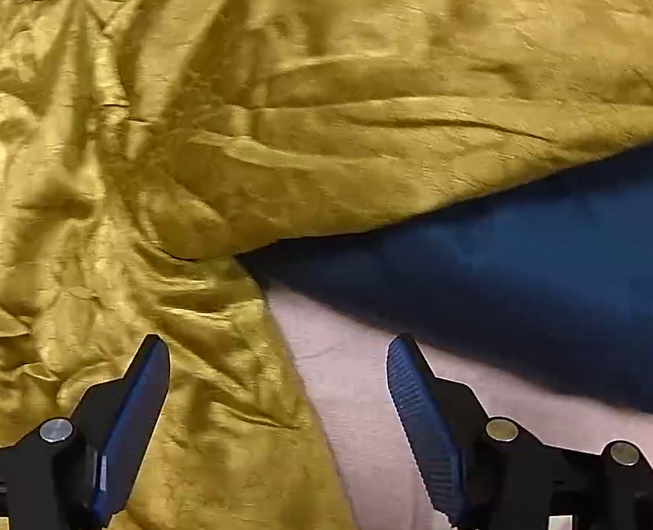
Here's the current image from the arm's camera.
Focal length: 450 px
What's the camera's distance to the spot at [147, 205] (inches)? 9.0 inches
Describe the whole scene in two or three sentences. A wrinkled, shiny gold cloth covers the left side and top of the view. A smooth dark blue item pokes out from beneath it on the right, and a pale pink surface shows below. Two black gripper fingers reach in from the bottom corners.
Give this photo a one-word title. Fabrics
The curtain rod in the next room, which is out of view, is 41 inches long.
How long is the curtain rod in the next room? 41 inches
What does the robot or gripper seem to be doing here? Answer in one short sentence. It seems to be handling or arranging fabric.
